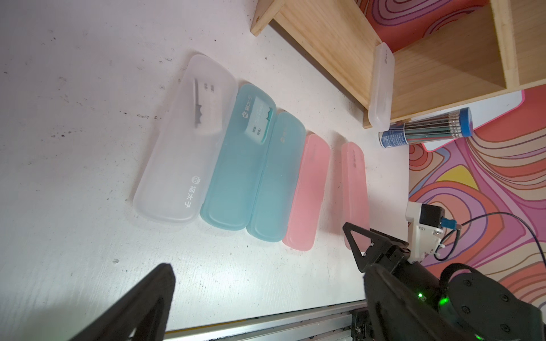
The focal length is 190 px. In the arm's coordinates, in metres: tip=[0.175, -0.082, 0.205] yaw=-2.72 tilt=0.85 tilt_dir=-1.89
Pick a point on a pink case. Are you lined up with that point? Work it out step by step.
Pink case: pixel (298, 239)
Going straight down, the gripper lands at: (185, 226)
Gap right in the picture ~ 0.200 m
Gap up in the picture ~ -0.043 m
Picture right, in the arm's axes = (cos(yaw), sin(yaw)) = (cos(-2.72), sin(-2.72)) = (-0.912, -0.409)
Picture up, in the arm's axes = (-sin(yaw), cos(yaw)) = (0.409, -0.912)
Move = gap right * picture right + gap up * picture up = 0.200 * (-0.912, -0.409) + (-0.043) * (0.409, -0.912) = (-0.200, -0.043) m
New position = tip + move = (0.175, -0.082) + (-0.200, -0.043) = (-0.025, -0.125) m
Length of the move = sqrt((-0.200)**2 + (-0.043)**2) = 0.205 m
Lined up (within 0.02 m)? 0.205 >= 0.02, so no
